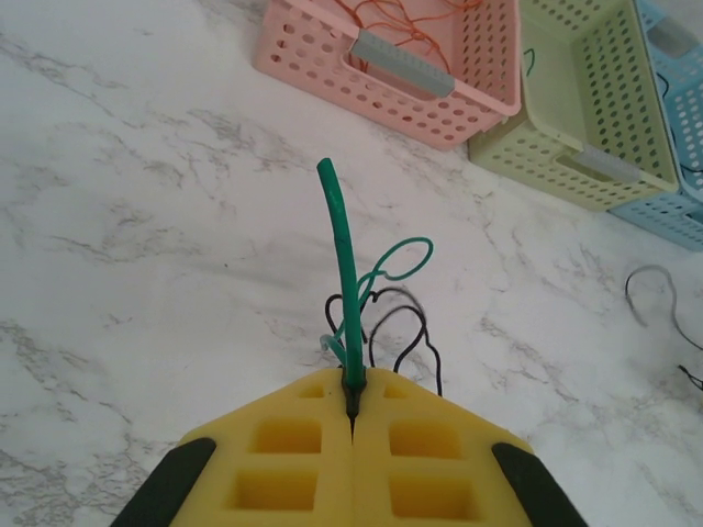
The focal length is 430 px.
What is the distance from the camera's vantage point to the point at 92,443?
0.722 ft

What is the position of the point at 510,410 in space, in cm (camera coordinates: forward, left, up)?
(34.9, -13.2, -12.1)

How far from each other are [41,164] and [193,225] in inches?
3.60

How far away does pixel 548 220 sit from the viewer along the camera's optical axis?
44.8cm

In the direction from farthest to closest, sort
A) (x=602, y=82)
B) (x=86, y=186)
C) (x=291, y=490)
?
(x=602, y=82)
(x=86, y=186)
(x=291, y=490)

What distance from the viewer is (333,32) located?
28.4 cm

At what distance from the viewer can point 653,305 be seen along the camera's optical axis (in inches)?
19.19

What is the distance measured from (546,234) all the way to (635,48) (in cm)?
26.8

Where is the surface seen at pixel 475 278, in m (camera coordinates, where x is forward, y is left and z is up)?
(0.376, -0.110, -0.014)

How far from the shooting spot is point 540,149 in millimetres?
382

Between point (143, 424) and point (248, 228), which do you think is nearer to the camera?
point (143, 424)

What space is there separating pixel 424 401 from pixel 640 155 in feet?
1.67

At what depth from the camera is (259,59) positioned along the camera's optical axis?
0.33 metres

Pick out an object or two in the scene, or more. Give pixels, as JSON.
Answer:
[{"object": "green wire", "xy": [344, 265]}]

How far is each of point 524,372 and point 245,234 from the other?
0.26 meters

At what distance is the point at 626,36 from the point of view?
1.686 ft

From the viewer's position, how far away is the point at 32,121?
0.25 metres

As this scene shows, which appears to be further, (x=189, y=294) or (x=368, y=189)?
(x=368, y=189)
